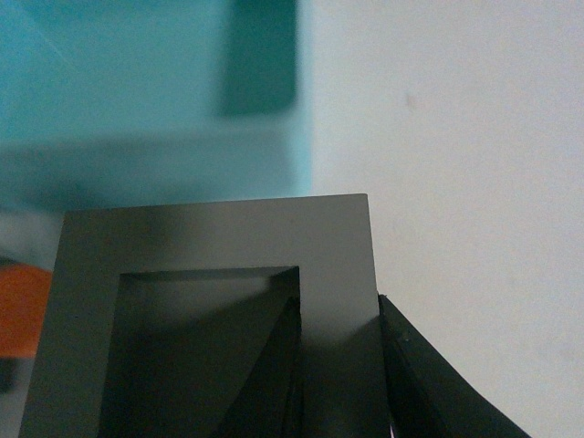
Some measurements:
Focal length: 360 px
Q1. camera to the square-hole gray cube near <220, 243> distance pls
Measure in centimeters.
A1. 10.2 cm

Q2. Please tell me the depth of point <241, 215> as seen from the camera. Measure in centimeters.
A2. 10.5 cm

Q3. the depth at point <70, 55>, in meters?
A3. 0.329 m

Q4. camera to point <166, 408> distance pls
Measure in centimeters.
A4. 10.1 cm

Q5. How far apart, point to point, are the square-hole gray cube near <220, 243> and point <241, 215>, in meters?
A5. 0.010 m

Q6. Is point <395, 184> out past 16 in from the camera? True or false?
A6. false

